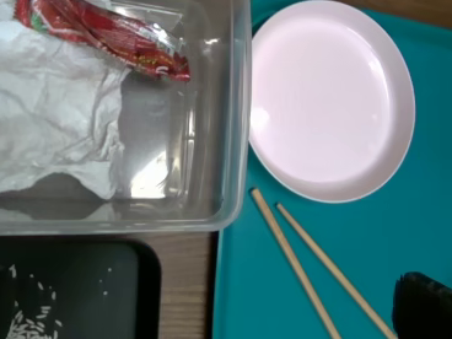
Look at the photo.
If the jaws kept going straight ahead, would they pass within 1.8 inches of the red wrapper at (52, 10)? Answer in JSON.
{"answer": false}
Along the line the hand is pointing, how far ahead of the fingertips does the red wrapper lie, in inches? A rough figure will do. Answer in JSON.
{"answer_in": 9}
